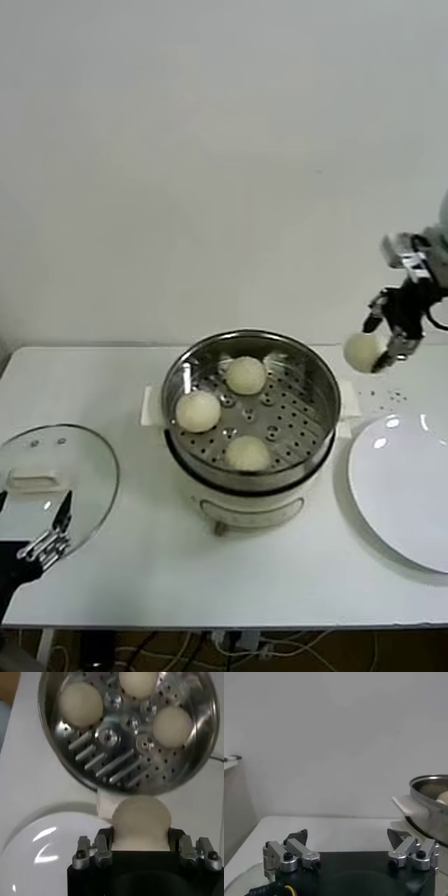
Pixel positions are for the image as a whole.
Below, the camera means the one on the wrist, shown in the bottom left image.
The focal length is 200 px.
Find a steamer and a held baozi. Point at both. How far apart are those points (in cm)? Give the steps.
Steamer: at (201, 751), depth ≈ 34.8 cm
Held baozi: at (139, 822), depth ≈ 21.6 cm
Offset across the image ≈ 15.2 cm
Depth offset = 34.8 - 21.6 = 13.2 cm
Straight-line distance = sqrt(offset across the image^2 + depth offset^2) = sqrt(15.2^2 + 13.2^2) = 20.1 cm
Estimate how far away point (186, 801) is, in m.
0.54
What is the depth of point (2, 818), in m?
0.46
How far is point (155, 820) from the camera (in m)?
0.22
